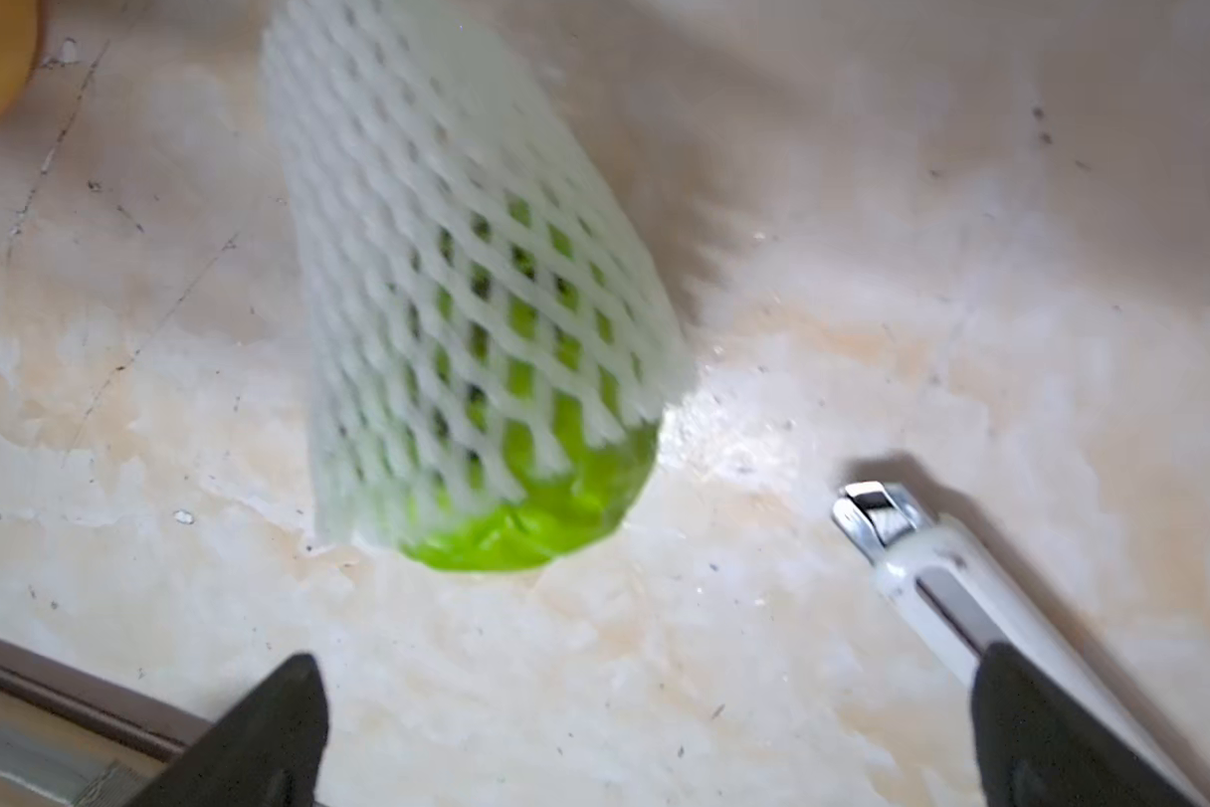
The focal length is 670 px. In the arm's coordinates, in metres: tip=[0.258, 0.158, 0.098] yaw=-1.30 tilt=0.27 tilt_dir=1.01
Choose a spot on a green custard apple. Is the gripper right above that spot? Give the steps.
Green custard apple: at (543, 529)
Going straight down, the gripper lands at: (704, 424)
Gap right in the image ≈ -0.024 m
Gap up in the image ≈ 0.007 m (measured in the arm's xy plane; from this camera angle, the point appears below the landing spot)
Image right, in the arm's axes = (cos(yaw), sin(yaw)) = (cos(-1.30), sin(-1.30)) = (0.267, -0.964)
Image up, in the arm's axes = (-sin(yaw), cos(yaw)) = (0.964, 0.267)
Move = gap right × image right + gap up × image up = -0.024 × (0.267, -0.964) + 0.007 × (0.964, 0.267) = (0.000, 0.025) m
New position = tip + move = (0.258, 0.158) + (0.000, 0.025) = (0.258, 0.183) m
Distance to move = √(0.000² + 0.025²) = 0.025 m
Lined up (within 0.02 m)? 0.025 ≥ 0.02, so no
